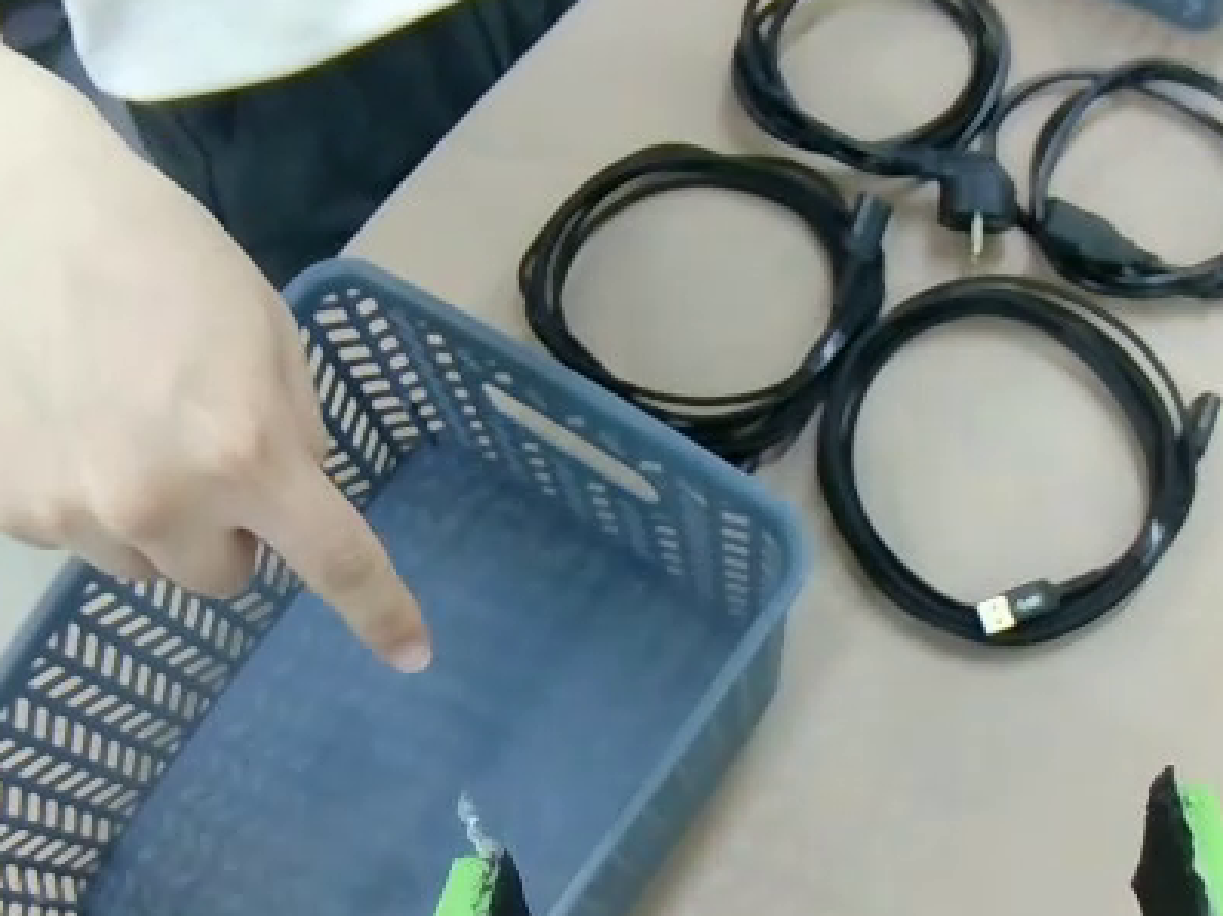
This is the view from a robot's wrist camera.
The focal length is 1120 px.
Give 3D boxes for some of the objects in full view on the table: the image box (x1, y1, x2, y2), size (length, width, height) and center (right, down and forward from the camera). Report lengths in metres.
1. coiled black cable: [817, 277, 1220, 649]; [0.175, 0.161, 0.020]; [0.166, -0.004, 0.456] m

